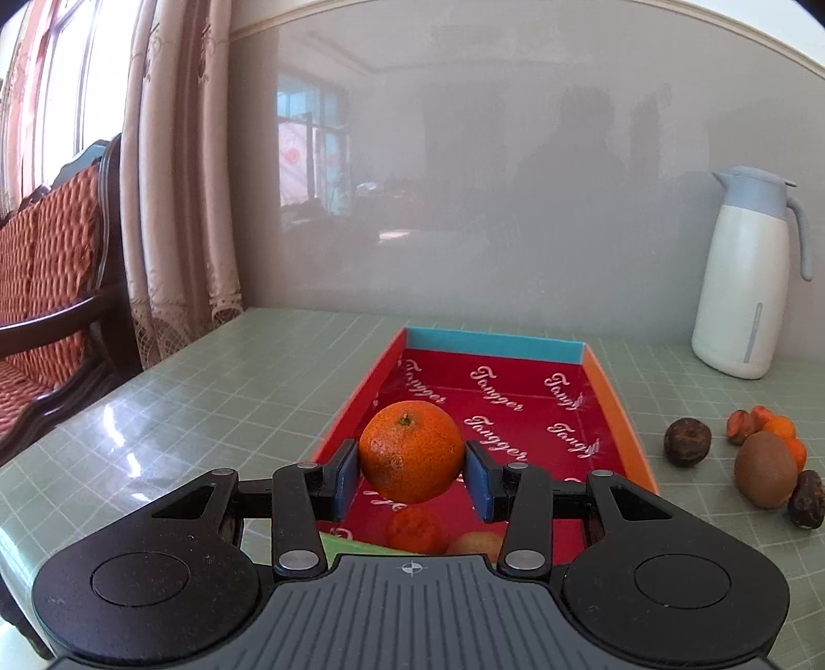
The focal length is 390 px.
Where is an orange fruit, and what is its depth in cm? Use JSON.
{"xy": [411, 447], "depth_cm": 12.2}
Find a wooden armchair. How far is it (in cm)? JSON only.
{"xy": [87, 319], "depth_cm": 49.6}
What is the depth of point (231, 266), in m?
0.595
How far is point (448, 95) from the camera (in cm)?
45.9
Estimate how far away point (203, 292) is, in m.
0.600
